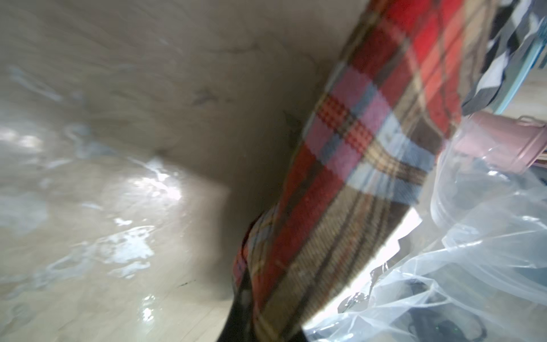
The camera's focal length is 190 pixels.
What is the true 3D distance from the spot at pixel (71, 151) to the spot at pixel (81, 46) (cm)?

3.7 cm.

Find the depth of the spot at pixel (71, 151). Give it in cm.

7.4 cm.

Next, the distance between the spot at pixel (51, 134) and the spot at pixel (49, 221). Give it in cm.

3.7 cm.

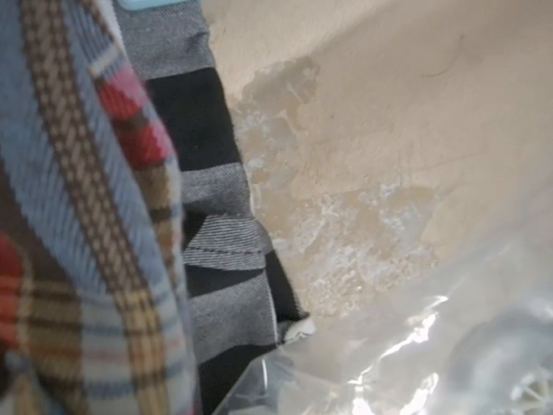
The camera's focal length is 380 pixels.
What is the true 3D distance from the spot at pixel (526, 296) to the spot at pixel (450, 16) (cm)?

13.5 cm.

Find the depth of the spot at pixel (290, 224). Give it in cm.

20.1 cm.

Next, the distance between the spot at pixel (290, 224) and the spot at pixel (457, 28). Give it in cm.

11.7 cm.

